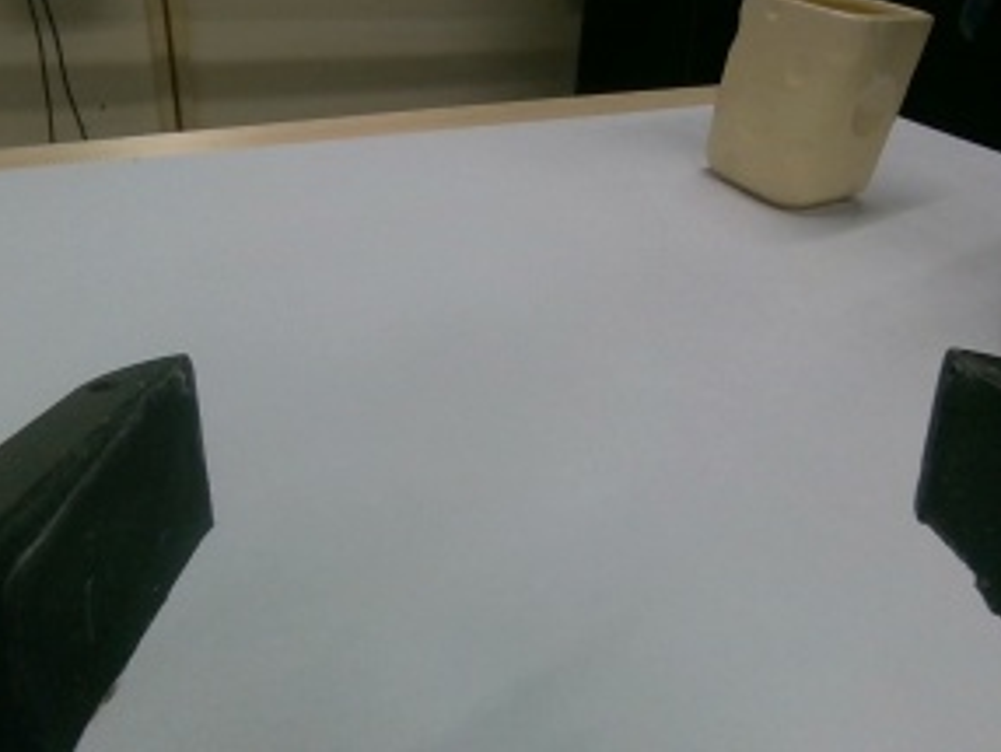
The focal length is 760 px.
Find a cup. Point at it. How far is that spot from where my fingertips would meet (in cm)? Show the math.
Where the fingertips would meet: pixel (552, 383), depth ≈ 11.4 cm
Cup: pixel (817, 92), depth ≈ 39.9 cm
Ahead = object depth - fingertip depth = 39.9 - 11.4 = 28.5 cm
Right of the fingertips ≈ 16.4 cm
Down from the fingertips ≈ -13.4 cm
Distance = √(ahead² + right² + down²) = √(28.5² + 16.4² + (-13.4)²) = 35.5 cm
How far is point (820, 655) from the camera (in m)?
0.192
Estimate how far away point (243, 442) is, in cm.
23.4
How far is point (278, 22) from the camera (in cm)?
146.3
